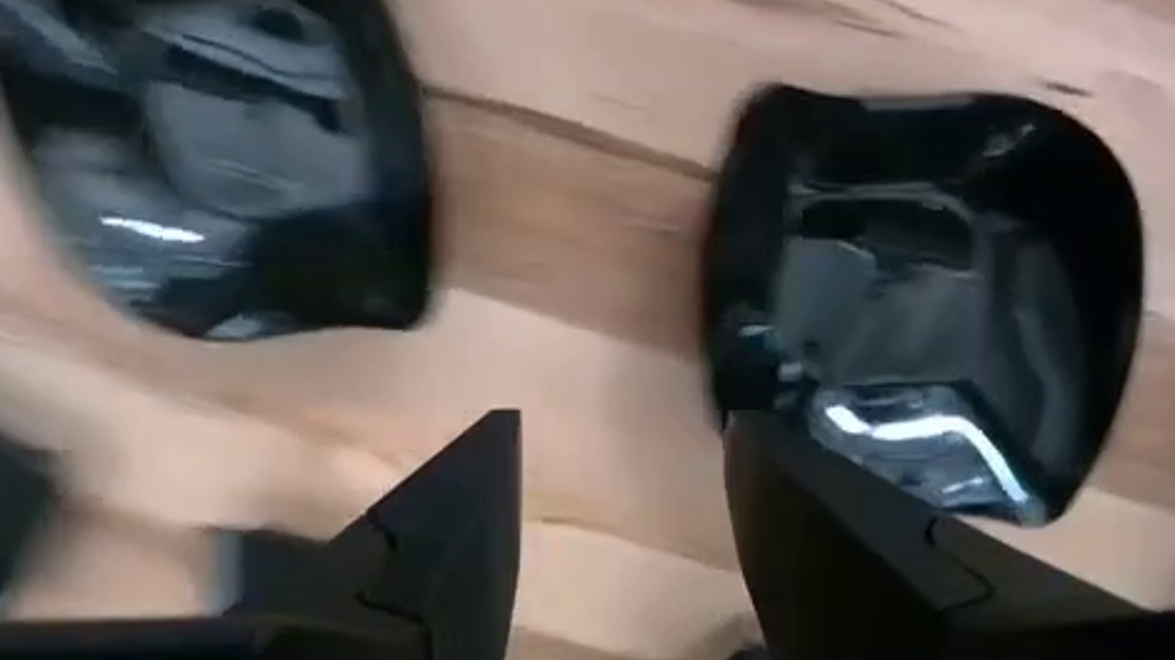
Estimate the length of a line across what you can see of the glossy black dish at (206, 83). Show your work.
Physical size: about 8.7 cm
Edges: (12, 134), (416, 82)
Size in the image = sqrt((416 - 12)^2 + (134 - 82)^2) = 407 px
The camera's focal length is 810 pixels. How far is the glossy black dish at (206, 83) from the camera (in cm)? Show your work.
Depth = focal length * physical size / size in the image = 810 * 8.7 / 407 = 17.3 cm
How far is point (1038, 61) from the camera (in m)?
0.16
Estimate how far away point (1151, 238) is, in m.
0.17
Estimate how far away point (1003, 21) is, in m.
0.16
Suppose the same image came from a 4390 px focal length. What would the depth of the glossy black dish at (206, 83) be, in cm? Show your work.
Depth = focal length * physical size / size in the image = 4390 * 8.7 / 407 = 93.8 cm
